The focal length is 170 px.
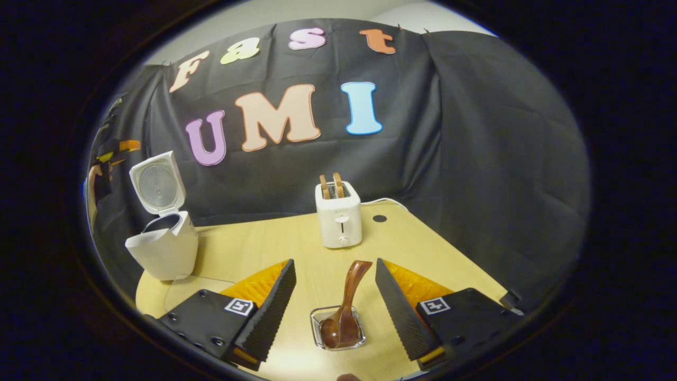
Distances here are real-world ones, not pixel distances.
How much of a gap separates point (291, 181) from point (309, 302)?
1.942 feet

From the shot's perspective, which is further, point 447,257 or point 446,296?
point 447,257

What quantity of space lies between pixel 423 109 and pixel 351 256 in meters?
0.819

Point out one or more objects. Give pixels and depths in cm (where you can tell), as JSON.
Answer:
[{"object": "wooden table", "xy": [254, 249], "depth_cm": 48.8}, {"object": "white toaster", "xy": [338, 219], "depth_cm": 43.8}, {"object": "rice cooker", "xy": [163, 249]}, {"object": "small metal chopstick holder", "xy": [363, 338]}, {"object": "dark wooden spoon", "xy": [345, 310]}, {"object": "clear rice container", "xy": [185, 288]}]

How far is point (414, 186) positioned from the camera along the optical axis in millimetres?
775

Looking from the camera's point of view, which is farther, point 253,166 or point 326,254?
point 253,166

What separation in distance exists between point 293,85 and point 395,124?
20.25 inches

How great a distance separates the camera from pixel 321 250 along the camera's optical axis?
481 millimetres

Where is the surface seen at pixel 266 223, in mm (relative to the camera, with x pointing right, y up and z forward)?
(-295, -139, 644)

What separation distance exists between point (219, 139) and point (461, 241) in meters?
1.291

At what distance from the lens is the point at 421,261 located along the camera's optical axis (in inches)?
15.16

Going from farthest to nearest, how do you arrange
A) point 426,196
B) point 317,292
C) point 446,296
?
point 426,196 > point 317,292 > point 446,296

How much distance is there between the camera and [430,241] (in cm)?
45.4

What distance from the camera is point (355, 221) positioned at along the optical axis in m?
0.454

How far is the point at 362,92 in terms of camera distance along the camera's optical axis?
0.652 m

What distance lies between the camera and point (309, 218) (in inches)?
26.22

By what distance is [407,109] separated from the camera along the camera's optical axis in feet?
2.201

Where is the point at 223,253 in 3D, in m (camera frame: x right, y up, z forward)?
(-0.393, -0.232, 0.453)
